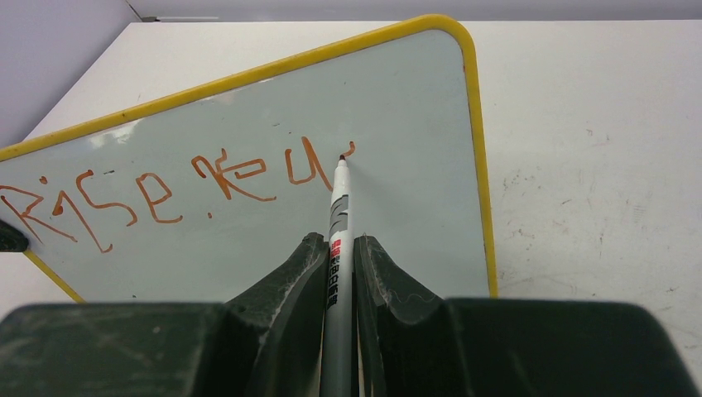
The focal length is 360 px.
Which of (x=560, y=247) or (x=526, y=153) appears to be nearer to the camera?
(x=560, y=247)

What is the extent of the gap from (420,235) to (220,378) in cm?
19.7

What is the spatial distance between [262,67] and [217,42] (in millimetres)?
519

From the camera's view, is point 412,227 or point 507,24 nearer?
point 412,227

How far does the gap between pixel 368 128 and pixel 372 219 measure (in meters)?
0.06

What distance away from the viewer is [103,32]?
2.352ft

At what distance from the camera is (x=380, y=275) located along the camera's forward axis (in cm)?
9.5

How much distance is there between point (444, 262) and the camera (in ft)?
0.77

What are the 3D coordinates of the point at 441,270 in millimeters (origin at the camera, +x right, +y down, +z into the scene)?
(62, 48, 238)

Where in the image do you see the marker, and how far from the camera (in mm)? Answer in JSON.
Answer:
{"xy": [338, 215], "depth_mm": 153}

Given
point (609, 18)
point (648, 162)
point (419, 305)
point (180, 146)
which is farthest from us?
point (609, 18)

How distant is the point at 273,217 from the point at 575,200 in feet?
0.85

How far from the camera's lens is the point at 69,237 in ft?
0.76

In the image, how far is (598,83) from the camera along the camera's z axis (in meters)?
0.37

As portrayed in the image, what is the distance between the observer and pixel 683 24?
1.252ft

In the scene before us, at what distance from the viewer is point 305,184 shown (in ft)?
0.67

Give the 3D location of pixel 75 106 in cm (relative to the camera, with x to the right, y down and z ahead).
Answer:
(-48.3, -16.3, 62.9)

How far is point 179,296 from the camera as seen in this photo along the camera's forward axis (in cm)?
26.1
